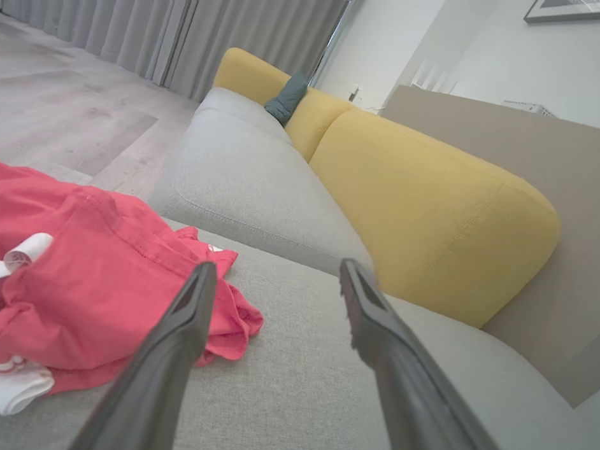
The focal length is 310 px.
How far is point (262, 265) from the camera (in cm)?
45.5
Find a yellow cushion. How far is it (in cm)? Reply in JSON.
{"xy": [456, 225], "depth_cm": 68.8}
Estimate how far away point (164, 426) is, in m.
0.06
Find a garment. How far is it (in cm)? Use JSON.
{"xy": [68, 314], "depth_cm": 19.1}
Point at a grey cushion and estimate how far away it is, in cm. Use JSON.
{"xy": [241, 188], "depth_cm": 71.7}
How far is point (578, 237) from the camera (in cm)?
72.8
